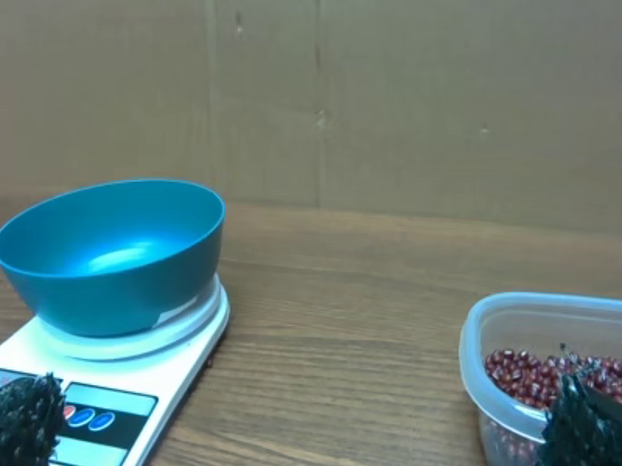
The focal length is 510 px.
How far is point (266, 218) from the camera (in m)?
0.63
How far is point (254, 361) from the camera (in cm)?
38.8
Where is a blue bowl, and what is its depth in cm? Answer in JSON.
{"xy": [106, 253], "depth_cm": 45.1}
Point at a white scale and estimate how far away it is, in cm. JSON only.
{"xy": [128, 376], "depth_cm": 34.1}
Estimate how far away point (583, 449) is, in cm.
8.4
